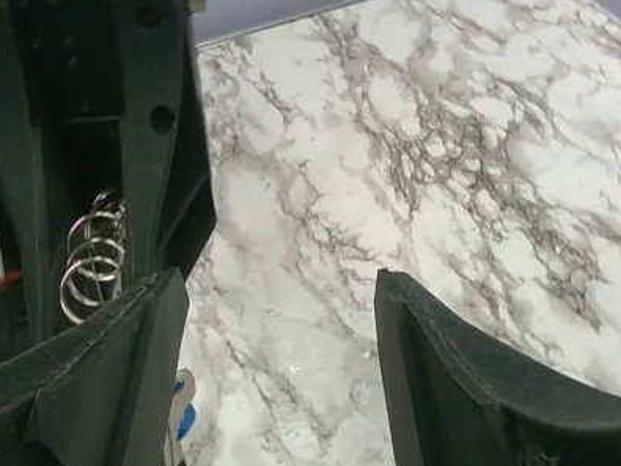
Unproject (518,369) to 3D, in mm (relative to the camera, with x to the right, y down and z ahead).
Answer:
(28, 19, 85)

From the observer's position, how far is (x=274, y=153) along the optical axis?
69.8 centimetres

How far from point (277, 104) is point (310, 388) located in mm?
359

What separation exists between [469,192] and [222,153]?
0.28 m

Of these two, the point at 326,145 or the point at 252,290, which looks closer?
the point at 252,290

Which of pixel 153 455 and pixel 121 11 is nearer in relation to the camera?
pixel 153 455

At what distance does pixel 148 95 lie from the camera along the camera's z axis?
0.20 meters

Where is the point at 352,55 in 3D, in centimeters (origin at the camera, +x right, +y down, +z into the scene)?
(5.5, -23.1, 79.5)

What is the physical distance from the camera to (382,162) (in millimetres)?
686

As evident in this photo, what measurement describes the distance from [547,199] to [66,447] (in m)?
0.64

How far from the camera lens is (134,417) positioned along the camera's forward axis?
0.10m

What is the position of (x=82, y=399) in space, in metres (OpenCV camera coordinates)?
(-0.030, 0.022, 0.082)

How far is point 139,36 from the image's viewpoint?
19.1 centimetres

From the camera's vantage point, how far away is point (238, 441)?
1.682ft

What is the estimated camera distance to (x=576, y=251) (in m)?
0.61

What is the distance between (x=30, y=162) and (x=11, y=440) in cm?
15.4

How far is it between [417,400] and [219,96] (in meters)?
0.70

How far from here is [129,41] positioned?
19.1 centimetres

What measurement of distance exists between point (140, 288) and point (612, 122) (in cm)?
71.7

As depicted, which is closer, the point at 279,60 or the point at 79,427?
the point at 79,427

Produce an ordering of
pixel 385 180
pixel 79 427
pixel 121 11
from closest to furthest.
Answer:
pixel 79 427 → pixel 121 11 → pixel 385 180

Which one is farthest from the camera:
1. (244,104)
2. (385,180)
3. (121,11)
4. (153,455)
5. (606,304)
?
(244,104)

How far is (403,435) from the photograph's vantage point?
0.368 ft
